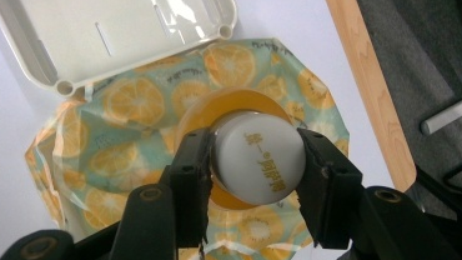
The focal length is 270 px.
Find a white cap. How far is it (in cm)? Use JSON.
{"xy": [257, 161], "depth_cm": 9.0}
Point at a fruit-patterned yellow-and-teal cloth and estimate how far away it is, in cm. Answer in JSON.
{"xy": [100, 153], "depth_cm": 25.3}
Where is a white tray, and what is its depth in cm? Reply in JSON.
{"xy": [85, 34], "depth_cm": 26.9}
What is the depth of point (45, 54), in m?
0.259
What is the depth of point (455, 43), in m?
1.313
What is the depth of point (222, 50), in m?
0.259
